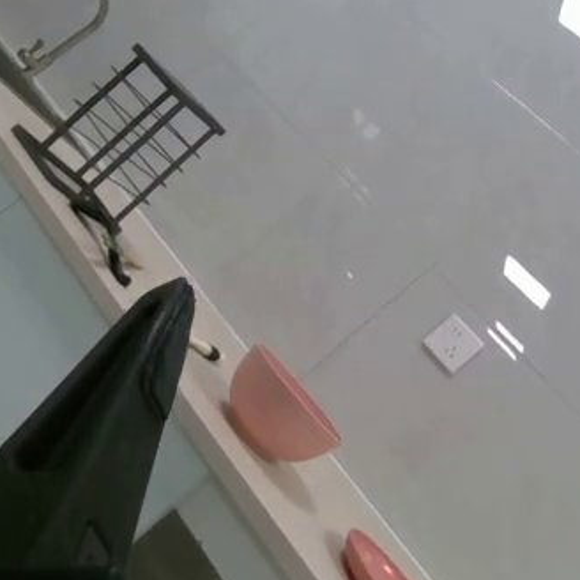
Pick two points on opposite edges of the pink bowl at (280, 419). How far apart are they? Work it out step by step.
Physical size: about 11.9 cm
Edge pixels: (234, 373), (316, 455)
Size in pixels = sqrt((316 - 234)^2 + (455 - 373)^2) = 116 px
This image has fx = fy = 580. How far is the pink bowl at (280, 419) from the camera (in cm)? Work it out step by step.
Distance = focal length * physical size / size in pixels = 580 * 11.9 / 116 = 59.5 cm
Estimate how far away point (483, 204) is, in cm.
118.8
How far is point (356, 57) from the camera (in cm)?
135.7
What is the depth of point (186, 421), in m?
0.510
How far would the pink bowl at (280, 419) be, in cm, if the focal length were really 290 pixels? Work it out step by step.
Distance = focal length * physical size / size in pixels = 290 * 11.9 / 116 = 29.8 cm
